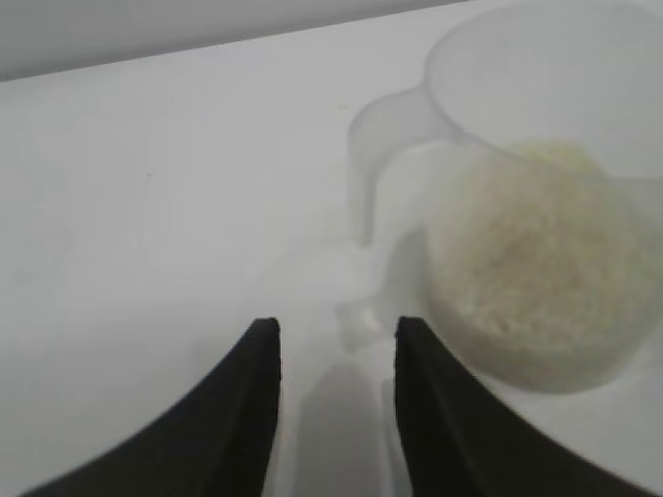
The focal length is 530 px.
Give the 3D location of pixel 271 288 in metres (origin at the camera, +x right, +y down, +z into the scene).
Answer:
(-0.022, 0.018, 0.176)

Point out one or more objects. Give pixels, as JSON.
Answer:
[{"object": "rice", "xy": [523, 260]}]

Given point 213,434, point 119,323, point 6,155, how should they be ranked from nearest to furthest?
1. point 213,434
2. point 119,323
3. point 6,155

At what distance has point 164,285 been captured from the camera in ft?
0.588

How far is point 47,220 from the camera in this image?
20.6cm

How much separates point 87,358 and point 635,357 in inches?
6.20

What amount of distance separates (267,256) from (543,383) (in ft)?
0.314

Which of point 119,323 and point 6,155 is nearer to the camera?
point 119,323

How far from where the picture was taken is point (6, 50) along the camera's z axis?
292 mm

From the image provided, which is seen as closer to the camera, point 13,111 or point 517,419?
point 517,419

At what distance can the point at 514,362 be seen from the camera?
145 millimetres

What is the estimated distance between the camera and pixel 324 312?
0.551 ft

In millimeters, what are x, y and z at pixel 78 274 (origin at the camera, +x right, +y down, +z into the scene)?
(-89, 14, 185)

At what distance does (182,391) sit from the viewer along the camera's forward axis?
150 millimetres

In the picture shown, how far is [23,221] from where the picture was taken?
0.206 meters

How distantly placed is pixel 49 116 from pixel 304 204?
14.6 cm

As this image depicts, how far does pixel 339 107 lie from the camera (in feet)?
0.837

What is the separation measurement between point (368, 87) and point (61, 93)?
157mm
